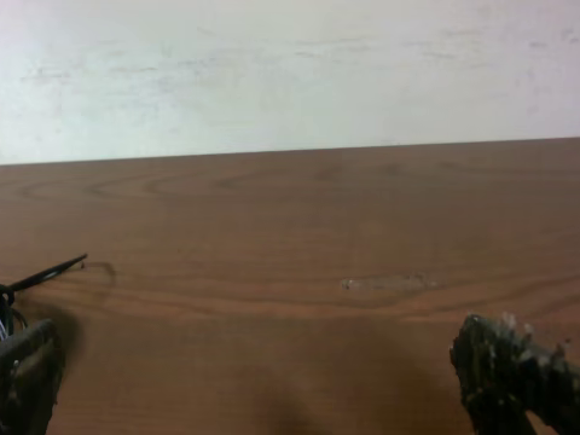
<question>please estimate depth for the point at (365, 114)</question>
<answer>It's about 22.1in away.</answer>
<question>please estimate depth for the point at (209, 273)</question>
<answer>It's about 14.8in away.</answer>
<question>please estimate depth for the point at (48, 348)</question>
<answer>It's about 3.3in away.</answer>
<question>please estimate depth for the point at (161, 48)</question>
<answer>It's about 20.5in away.</answer>
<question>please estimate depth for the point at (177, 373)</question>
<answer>It's about 11.2in away.</answer>
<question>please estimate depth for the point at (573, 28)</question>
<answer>It's about 20.1in away.</answer>
